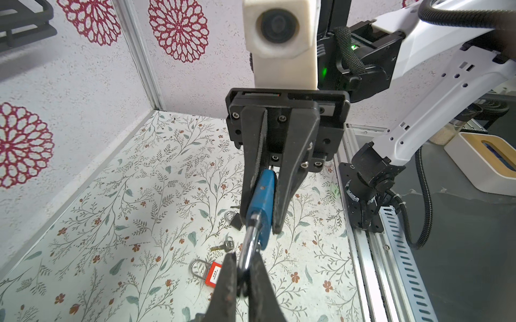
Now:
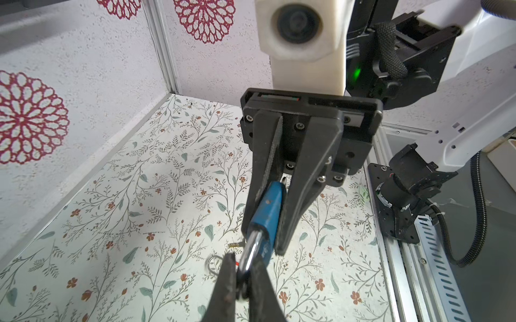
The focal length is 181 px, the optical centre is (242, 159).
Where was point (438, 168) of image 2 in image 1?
[391, 162]
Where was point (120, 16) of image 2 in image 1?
[101, 43]
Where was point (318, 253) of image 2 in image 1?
[293, 249]
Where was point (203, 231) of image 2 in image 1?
[187, 238]
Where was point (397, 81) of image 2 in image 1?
moved
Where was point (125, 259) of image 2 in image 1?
[111, 271]
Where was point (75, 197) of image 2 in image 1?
[62, 217]
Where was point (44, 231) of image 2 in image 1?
[31, 251]
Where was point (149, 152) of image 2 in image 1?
[133, 168]
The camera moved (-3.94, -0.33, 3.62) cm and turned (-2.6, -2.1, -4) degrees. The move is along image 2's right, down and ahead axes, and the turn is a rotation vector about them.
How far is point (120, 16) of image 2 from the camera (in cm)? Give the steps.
In image 1: (101, 43)
Lens distortion: small, but non-square pixels can throw off triangulation
Estimated depth ≈ 51.4 cm
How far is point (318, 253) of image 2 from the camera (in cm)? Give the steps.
In image 1: (293, 249)
Lens distortion: small, but non-square pixels can throw off triangulation
Estimated depth ≈ 37.2 cm
